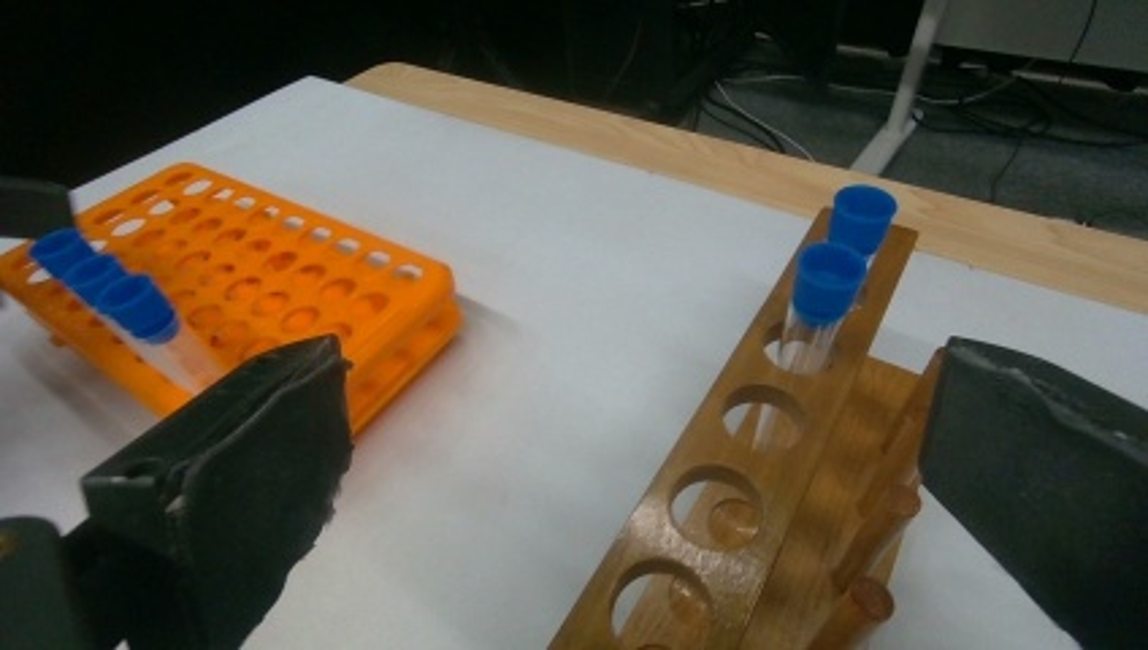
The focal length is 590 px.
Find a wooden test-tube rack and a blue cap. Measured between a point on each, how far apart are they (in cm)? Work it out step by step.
Wooden test-tube rack: pixel (748, 564), depth ~ 13.5 cm
Blue cap: pixel (862, 201), depth ~ 16.2 cm
Offset in the image plane ~ 9.8 cm
Depth offset = 16.2 - 13.5 = 2.7 cm
Distance = sqrt(offset in the image plane**2 + depth offset**2) = sqrt(9.8**2 + 2.7**2) = 10.2 cm
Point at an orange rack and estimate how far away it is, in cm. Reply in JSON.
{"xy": [272, 277], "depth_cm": 28.7}
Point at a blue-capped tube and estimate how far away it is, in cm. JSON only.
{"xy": [134, 304], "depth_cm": 17.7}
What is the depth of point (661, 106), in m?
1.657
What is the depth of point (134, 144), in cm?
96.8
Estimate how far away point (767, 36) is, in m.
2.036
